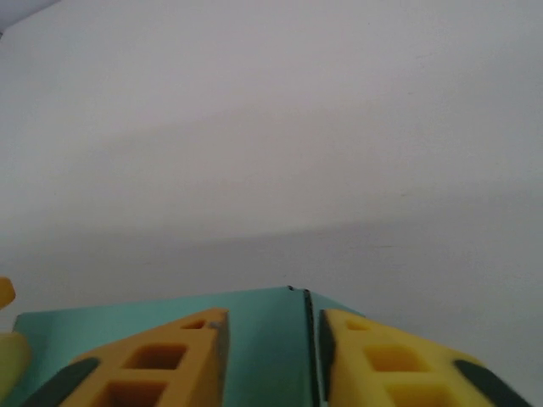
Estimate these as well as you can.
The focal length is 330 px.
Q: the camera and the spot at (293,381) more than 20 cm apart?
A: nope
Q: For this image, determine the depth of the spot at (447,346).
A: ~16.8 cm
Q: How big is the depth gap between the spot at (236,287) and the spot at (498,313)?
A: ~6.7 cm
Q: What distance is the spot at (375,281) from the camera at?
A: ~19.5 cm
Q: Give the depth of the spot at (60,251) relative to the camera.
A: ~33.1 cm
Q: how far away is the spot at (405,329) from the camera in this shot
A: ~17.8 cm
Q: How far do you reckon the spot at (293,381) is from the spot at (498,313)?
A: ~12.8 cm
